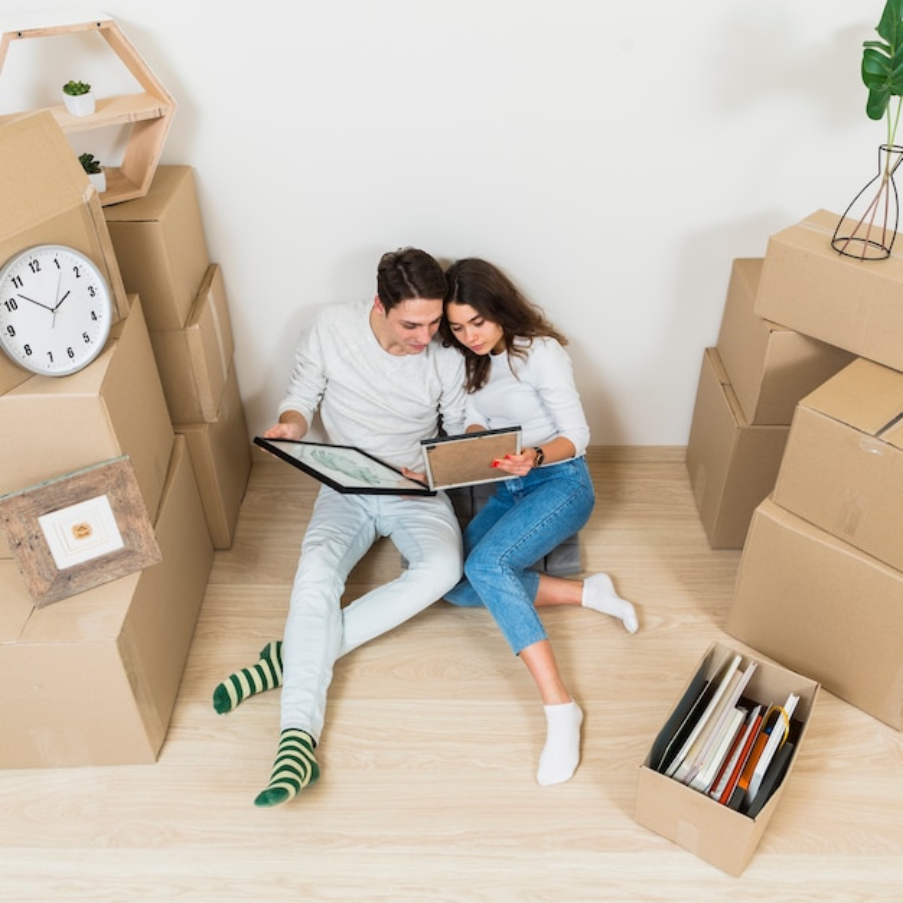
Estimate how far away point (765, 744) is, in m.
1.554
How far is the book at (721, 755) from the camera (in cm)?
152.4
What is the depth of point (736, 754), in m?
1.521
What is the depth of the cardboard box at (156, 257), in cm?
184.1
